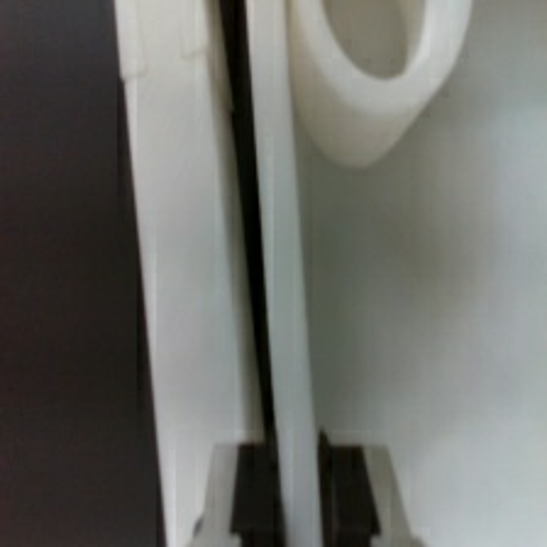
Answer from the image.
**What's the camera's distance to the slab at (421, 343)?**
about 8.4 centimetres

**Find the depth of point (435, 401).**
about 8.4 centimetres

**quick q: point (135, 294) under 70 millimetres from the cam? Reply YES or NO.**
NO

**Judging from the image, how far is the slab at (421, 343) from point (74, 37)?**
about 11.6 centimetres

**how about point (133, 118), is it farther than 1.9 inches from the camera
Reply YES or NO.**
YES

